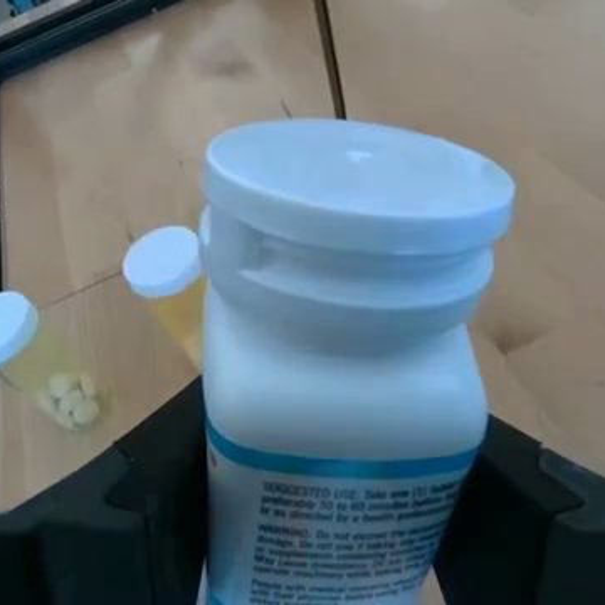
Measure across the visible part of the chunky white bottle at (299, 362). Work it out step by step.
Actual size ≈ 3.6 cm
Endpoints: (205, 362), (476, 362)
Size in the image = 476 − 205 = 271 px
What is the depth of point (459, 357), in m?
0.070
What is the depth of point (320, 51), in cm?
44.0
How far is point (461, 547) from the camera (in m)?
0.080
